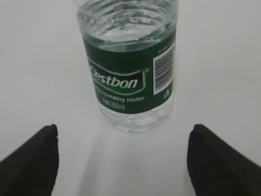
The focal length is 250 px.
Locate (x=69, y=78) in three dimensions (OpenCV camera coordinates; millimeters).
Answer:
(-56, -18, 235)

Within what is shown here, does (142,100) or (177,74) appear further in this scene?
(177,74)

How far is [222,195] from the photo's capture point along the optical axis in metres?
0.086

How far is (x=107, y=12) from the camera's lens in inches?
4.68

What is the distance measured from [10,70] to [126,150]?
5.93 inches

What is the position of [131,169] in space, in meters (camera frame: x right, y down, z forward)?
(0.001, 0.046, 0.170)

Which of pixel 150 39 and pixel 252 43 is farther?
pixel 252 43

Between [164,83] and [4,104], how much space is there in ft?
0.482

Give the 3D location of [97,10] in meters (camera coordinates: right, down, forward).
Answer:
(-0.016, -0.043, 0.122)

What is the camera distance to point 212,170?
9.3cm

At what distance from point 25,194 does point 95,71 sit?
8.7 centimetres

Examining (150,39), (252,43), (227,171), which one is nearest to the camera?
(227,171)

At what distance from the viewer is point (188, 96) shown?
0.208 meters

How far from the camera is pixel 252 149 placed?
0.566 ft

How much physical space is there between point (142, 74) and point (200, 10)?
0.197 metres

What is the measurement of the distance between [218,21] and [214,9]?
0.025m

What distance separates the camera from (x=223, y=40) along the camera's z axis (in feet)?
0.832

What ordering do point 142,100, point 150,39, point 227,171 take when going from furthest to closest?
point 142,100, point 150,39, point 227,171

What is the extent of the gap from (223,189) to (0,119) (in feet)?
0.604

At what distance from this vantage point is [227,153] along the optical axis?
0.295ft

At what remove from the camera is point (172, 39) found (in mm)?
133

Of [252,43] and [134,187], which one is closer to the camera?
[134,187]

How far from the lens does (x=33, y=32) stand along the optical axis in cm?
29.6
